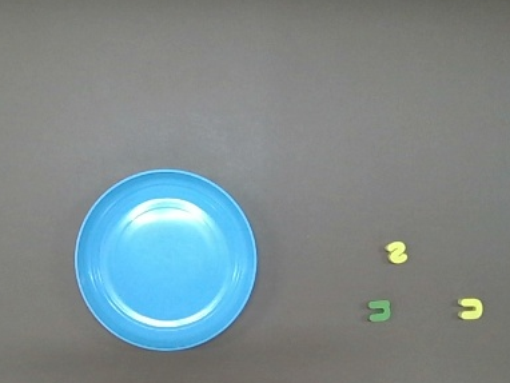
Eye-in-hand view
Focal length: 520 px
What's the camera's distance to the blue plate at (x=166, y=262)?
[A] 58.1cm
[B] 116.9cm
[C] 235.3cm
A
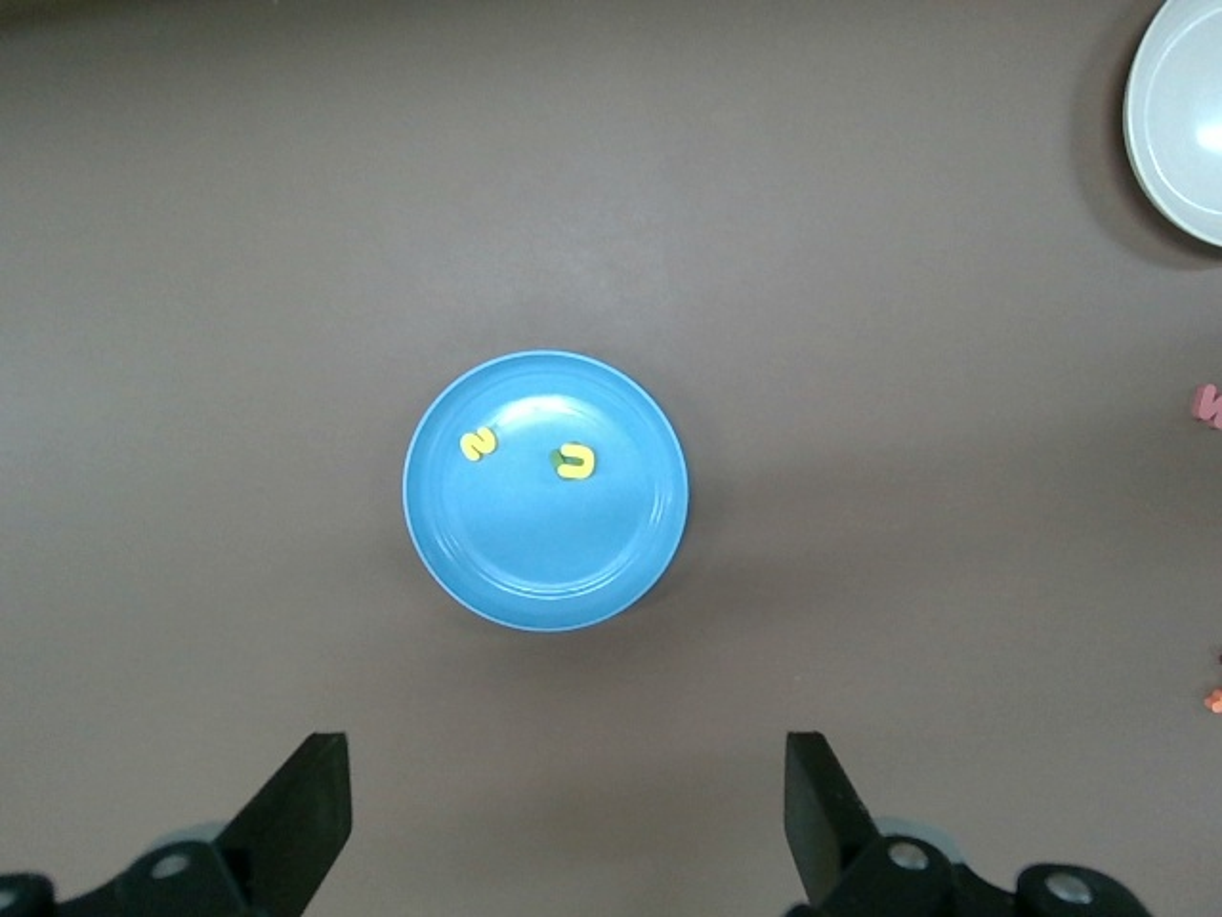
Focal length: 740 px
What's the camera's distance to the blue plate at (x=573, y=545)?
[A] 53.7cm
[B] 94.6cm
A
